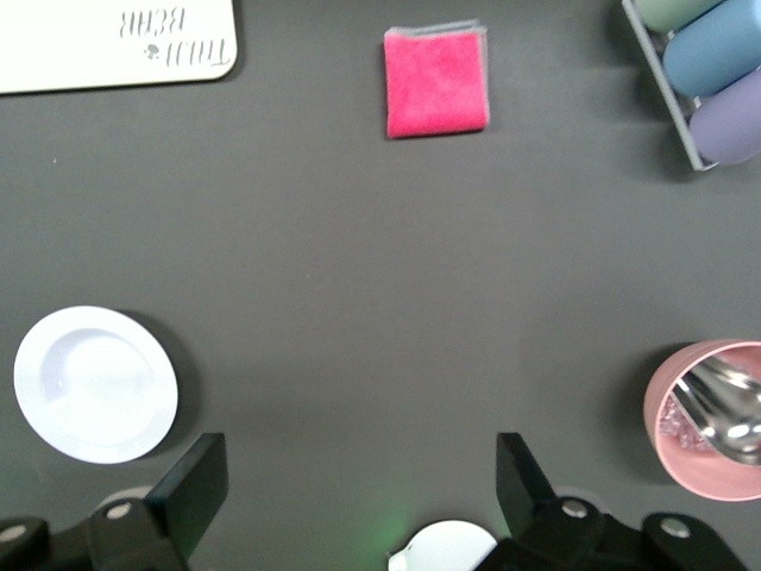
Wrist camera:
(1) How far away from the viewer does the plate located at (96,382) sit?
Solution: I'd say 24.6 inches.
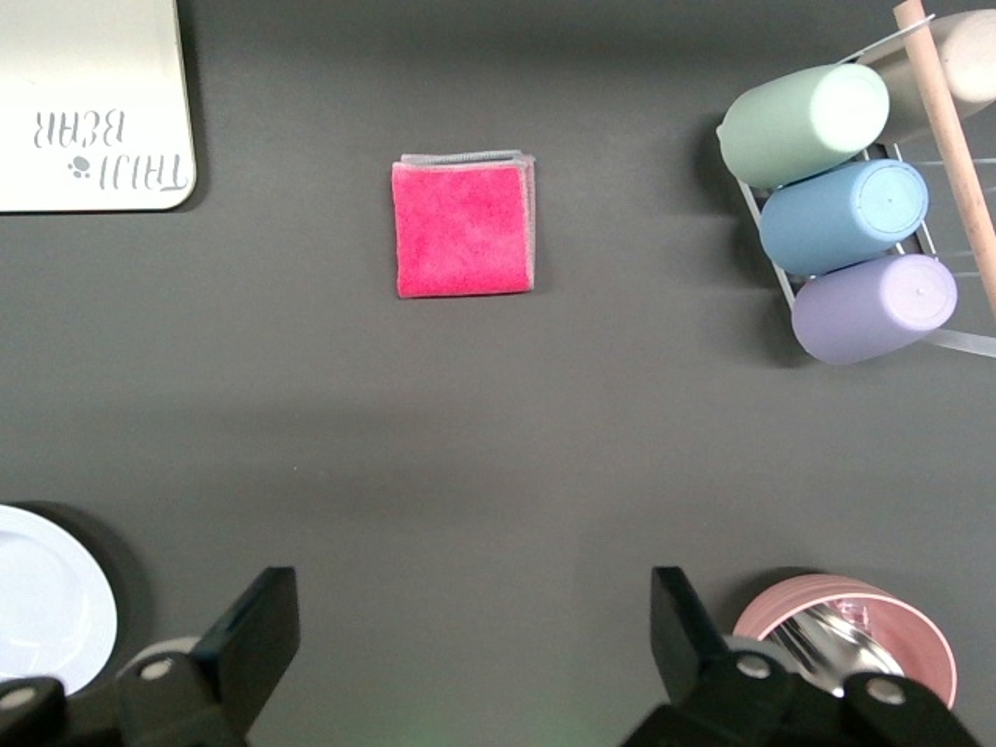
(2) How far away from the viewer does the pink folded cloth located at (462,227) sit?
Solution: I'd say 20.3 inches.
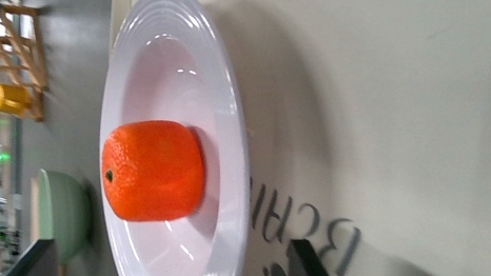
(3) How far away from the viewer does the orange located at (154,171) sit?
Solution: I'd say 9.2 inches.
